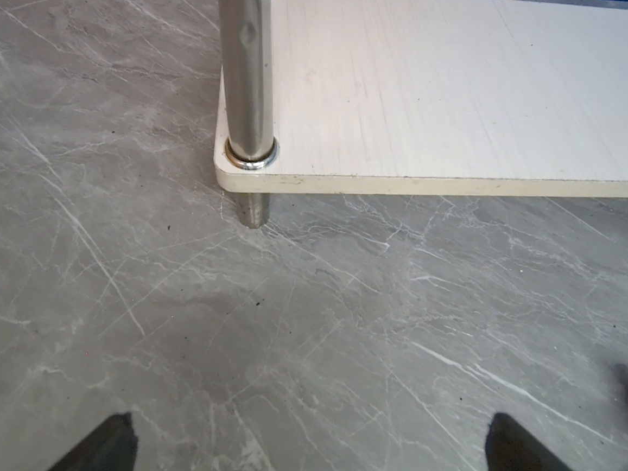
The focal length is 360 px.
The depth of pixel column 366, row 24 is 11.2 inches.
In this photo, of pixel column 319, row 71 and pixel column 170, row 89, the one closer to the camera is pixel column 319, row 71.
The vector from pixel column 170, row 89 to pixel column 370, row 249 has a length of 8.6 inches.
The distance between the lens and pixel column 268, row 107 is 7.2 inches.
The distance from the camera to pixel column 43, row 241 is 9.4 inches.
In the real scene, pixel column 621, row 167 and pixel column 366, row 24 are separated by 8.0 inches, point to point.
